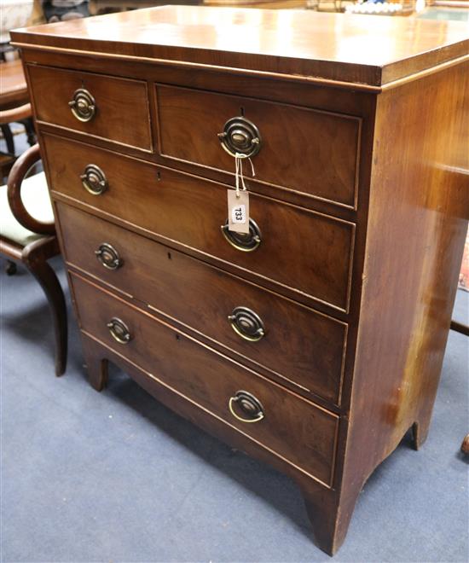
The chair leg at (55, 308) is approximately 4 centimeters in width.
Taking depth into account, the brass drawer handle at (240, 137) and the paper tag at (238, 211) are 16 centimeters apart.
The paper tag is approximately 4 centimeters in width.
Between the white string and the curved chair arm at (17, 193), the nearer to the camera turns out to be the white string.
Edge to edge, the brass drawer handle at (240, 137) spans 8 centimeters.
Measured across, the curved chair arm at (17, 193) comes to 4 centimeters.
